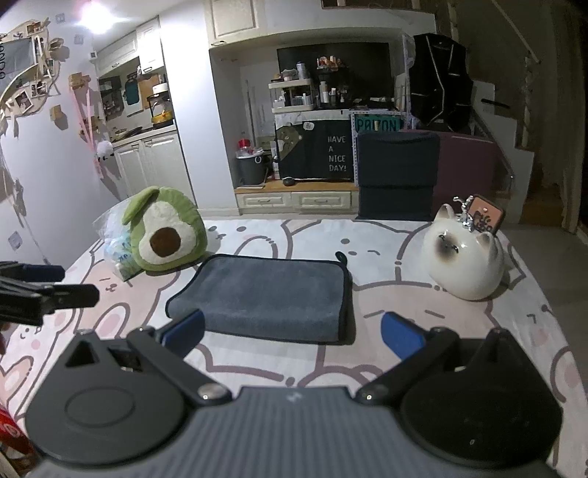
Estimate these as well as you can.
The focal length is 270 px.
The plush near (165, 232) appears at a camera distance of 0.53 metres.
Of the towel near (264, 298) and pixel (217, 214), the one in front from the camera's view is the towel near (264, 298).
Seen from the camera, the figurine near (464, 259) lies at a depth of 0.37 metres.
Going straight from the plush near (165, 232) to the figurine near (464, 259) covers 0.57 metres.
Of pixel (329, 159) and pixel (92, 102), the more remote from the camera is pixel (329, 159).
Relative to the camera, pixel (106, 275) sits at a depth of 0.57 metres.
